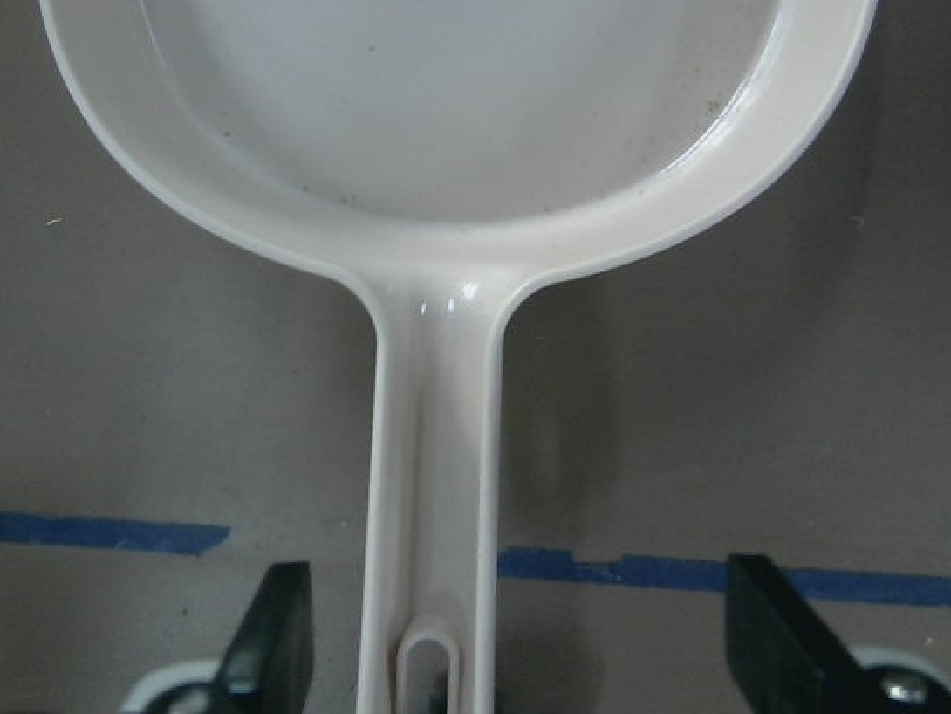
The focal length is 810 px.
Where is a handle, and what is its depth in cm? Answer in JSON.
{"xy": [428, 617], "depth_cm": 18.2}
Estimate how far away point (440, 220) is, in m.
0.254
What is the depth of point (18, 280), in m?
0.262
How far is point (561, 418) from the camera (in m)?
0.260
